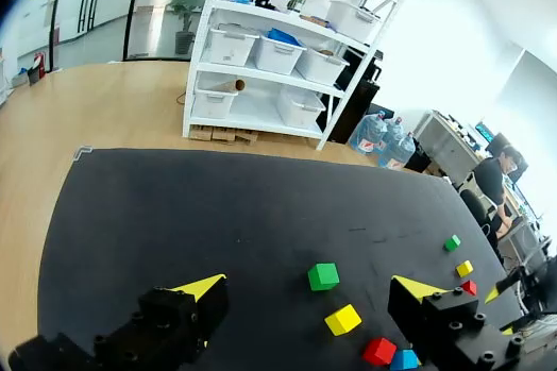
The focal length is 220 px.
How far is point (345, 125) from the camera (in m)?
1.949
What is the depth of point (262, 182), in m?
0.390
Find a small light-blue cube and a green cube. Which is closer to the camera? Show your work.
Small light-blue cube: pixel (405, 359), depth: about 23.1 cm
Green cube: pixel (324, 277), depth: about 28.4 cm
Comparison: 23.1 < 28.4
Answer: small light-blue cube
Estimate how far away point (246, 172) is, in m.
0.390
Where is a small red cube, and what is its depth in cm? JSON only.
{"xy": [378, 352], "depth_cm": 23.1}
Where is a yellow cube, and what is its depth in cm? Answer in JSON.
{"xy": [343, 320], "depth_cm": 24.9}
